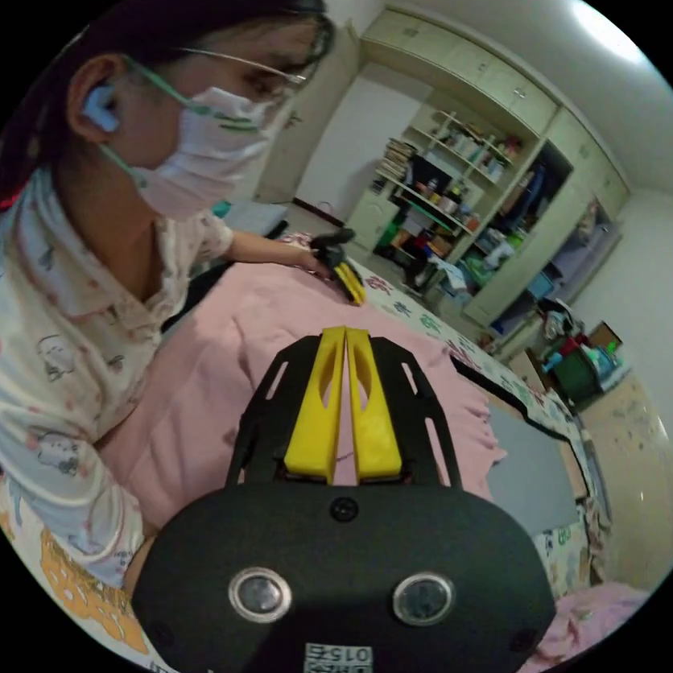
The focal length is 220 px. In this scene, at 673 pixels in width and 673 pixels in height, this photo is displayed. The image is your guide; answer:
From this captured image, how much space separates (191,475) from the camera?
275 mm

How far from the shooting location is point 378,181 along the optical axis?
2.554 metres

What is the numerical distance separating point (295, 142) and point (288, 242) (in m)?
2.522

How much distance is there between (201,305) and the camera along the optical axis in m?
0.515

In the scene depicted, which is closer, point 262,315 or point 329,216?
point 262,315

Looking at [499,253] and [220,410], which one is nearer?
[220,410]

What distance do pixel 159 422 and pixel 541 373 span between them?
8.356ft

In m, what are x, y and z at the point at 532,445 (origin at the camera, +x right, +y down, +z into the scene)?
(0.935, 0.532, 0.757)

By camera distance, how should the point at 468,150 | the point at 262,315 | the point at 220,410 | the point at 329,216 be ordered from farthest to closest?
the point at 329,216 → the point at 468,150 → the point at 262,315 → the point at 220,410

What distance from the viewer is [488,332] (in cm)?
295.8

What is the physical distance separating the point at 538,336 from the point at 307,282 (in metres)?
2.648

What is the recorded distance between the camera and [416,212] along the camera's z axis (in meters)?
2.718

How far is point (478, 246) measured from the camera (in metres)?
2.448

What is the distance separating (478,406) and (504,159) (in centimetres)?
350.2

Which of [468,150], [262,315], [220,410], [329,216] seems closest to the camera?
[220,410]

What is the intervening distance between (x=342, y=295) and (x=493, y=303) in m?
2.907

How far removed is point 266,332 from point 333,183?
3526 mm

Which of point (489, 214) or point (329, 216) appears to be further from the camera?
point (329, 216)

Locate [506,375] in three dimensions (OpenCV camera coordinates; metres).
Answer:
(1.051, 0.247, 1.148)

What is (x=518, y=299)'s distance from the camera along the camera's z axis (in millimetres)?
2637

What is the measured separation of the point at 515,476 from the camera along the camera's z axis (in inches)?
22.35

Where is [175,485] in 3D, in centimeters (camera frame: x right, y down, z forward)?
(-25.2, 23.0, 25.3)

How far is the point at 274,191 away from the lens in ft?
9.221
